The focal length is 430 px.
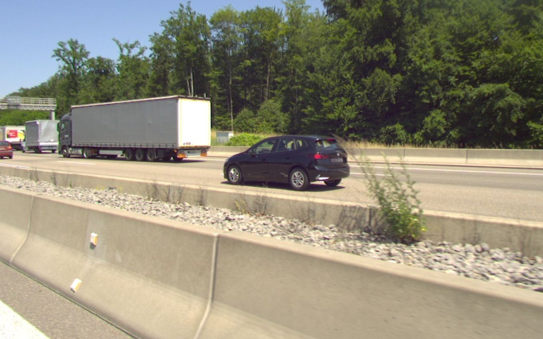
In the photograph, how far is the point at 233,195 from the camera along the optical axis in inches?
460

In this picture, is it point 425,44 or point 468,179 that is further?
point 425,44

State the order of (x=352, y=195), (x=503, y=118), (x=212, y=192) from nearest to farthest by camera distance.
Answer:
(x=352, y=195)
(x=212, y=192)
(x=503, y=118)

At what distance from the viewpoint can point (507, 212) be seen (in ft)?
27.3

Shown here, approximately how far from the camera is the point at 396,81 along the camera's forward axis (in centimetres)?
3956

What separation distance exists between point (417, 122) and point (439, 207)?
34.0 meters

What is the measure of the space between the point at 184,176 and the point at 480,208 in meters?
11.9

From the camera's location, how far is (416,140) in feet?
132

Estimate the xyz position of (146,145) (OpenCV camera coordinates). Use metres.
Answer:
(-8.08, -1.53, 28.48)

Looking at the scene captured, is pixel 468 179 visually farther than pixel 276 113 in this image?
No

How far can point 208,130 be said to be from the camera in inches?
997

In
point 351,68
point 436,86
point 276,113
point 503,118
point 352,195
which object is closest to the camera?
point 352,195

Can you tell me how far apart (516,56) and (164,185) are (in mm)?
33933

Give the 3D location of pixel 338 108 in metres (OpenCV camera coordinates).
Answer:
(6.76, -5.97, 43.20)

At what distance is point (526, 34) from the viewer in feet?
139

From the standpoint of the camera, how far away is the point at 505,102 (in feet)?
117

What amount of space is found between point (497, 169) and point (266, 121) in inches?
1796

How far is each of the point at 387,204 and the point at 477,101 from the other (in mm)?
32992

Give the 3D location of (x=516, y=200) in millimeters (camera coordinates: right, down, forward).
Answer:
(5770, 708, 10144)

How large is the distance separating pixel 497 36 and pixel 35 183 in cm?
4360

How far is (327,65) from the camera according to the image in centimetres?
4335

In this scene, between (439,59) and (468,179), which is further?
(439,59)

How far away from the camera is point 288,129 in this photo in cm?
6100
